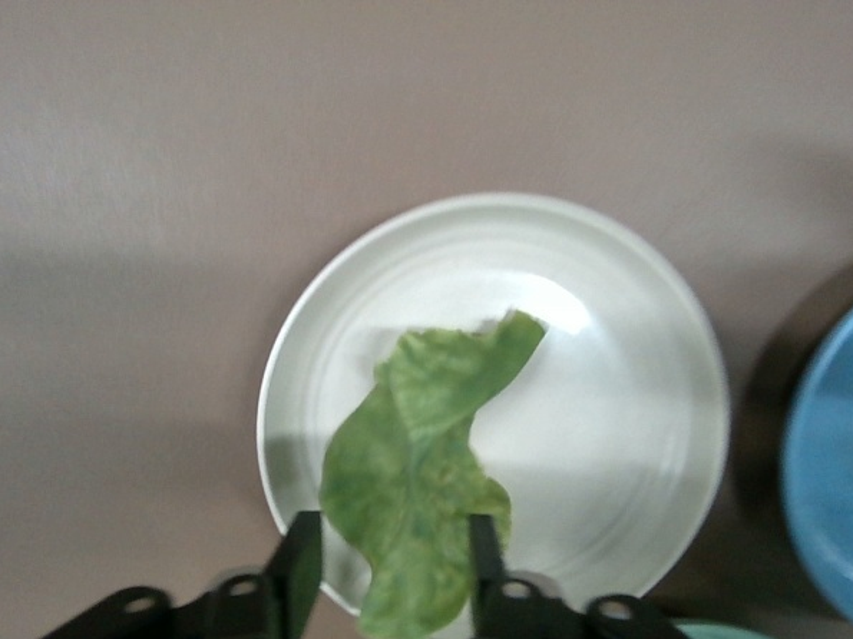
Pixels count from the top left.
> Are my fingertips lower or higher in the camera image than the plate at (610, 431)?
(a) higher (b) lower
b
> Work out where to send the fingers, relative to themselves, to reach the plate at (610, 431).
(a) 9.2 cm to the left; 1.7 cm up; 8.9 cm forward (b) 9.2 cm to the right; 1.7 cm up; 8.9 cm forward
b
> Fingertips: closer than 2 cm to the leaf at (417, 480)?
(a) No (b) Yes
a
